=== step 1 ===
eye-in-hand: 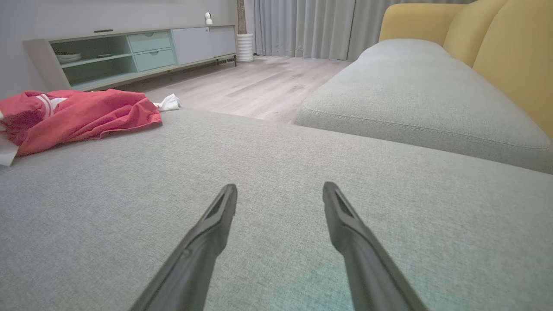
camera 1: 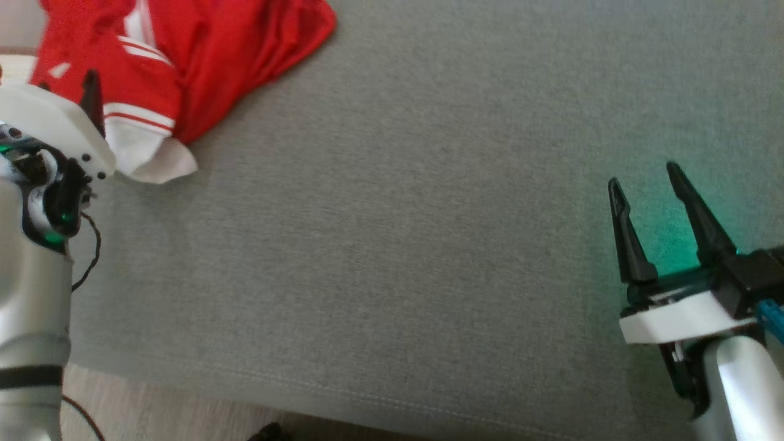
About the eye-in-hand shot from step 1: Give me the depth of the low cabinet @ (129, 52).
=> 176.2 cm
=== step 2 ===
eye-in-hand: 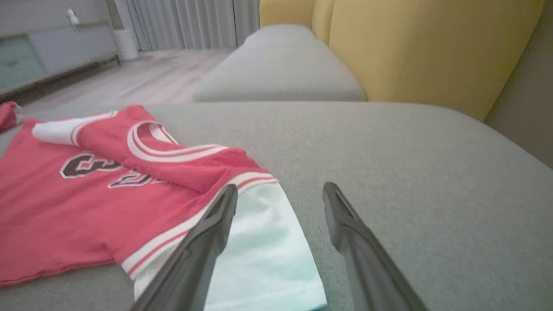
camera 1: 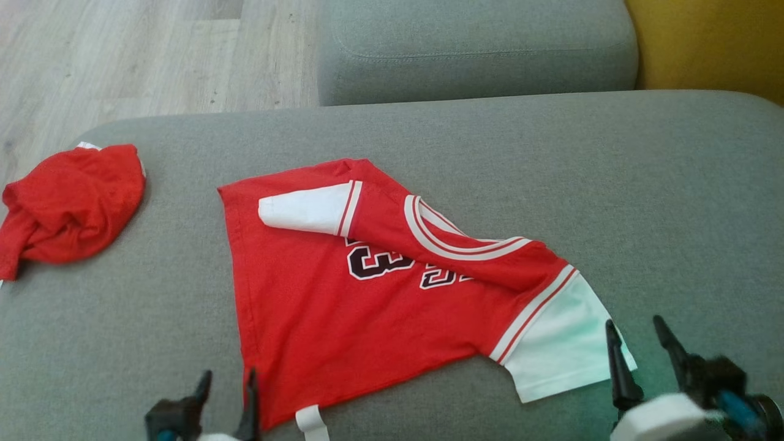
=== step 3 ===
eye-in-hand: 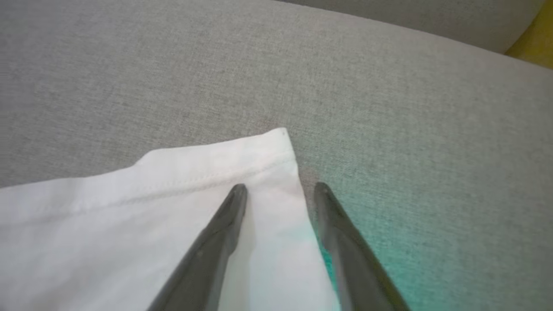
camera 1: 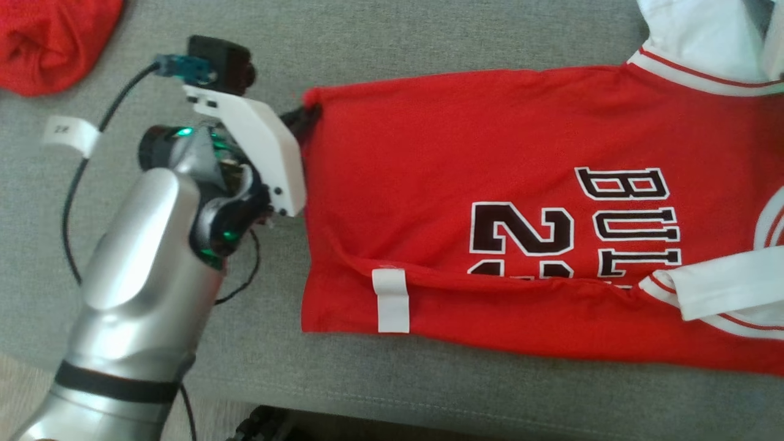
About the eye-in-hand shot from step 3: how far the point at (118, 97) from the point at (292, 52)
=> 9.7 cm
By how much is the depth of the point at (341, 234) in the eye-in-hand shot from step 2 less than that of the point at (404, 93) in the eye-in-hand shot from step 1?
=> 44.3 cm
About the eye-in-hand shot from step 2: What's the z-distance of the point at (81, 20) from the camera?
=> 240.2 cm
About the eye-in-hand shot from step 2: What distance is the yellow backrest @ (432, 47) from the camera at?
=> 48.4 cm
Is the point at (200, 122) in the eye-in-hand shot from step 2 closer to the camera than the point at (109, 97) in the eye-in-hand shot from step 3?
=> no
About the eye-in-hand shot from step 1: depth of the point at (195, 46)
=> 231.5 cm
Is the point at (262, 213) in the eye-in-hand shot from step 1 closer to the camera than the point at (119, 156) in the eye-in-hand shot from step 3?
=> no
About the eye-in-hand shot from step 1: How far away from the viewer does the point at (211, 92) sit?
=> 192.2 cm
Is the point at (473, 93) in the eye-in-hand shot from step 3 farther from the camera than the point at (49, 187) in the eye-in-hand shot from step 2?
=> no
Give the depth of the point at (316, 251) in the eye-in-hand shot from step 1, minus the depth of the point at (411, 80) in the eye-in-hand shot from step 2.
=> -39.3 cm
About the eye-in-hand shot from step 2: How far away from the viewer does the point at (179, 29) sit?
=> 337.3 cm
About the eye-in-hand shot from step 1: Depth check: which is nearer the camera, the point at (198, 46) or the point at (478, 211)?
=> the point at (478, 211)
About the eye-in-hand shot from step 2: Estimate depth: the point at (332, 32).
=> 135.3 cm
